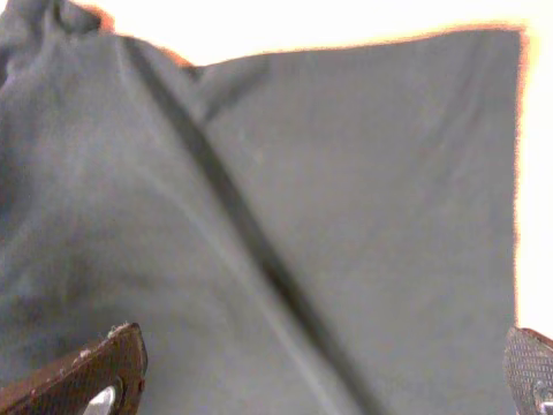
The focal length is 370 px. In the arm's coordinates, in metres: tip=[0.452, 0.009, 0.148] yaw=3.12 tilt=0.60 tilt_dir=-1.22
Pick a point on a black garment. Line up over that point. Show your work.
Black garment: pixel (252, 203)
Spot straight below the gripper: (391, 288)
Gap right in the picture ≈ -0.102 m
Gap up in the picture ≈ 0.059 m
Picture right, in the arm's axes = (cos(yaw), sin(yaw)) = (cos(3.12), sin(3.12)) = (-1.000, 0.022)
Picture up, in the arm's axes = (-sin(yaw), cos(yaw)) = (-0.022, -1.000)
Move = gap right × picture right + gap up × picture up = -0.102 × (-1.000, 0.022) + 0.059 × (-0.022, -1.000) = (0.101, -0.061) m
Target = tip + move = (0.452, 0.009) + (0.101, -0.061) = (0.553, -0.052) m
Length of the move = √(0.101² + (-0.061)²) = 0.118 m
Lined up before the move (within 0.02 m)? 0.118 ≥ 0.02, so no
